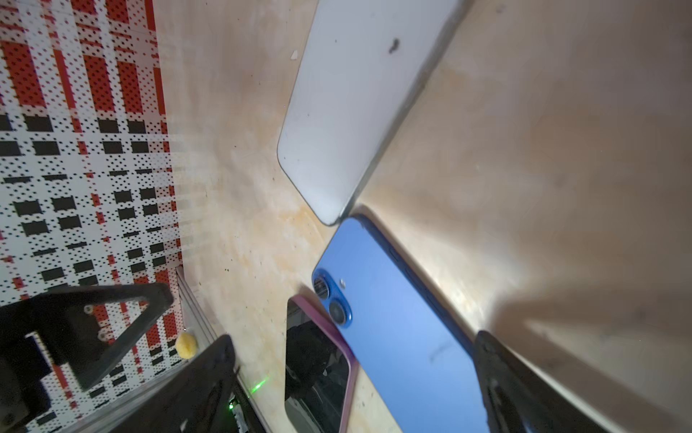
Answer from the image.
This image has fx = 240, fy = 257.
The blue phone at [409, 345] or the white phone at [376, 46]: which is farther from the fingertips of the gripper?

The white phone.

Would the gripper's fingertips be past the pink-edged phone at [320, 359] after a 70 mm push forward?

Yes.

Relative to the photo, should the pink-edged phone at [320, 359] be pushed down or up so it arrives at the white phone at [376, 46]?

Up.

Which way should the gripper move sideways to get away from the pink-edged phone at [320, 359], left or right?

Right.

